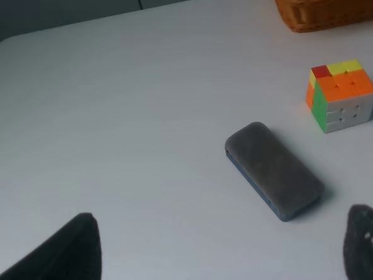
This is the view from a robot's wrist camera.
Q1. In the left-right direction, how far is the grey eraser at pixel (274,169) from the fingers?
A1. 7.1 centimetres to the right.

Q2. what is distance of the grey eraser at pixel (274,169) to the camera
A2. About 40.5 centimetres.

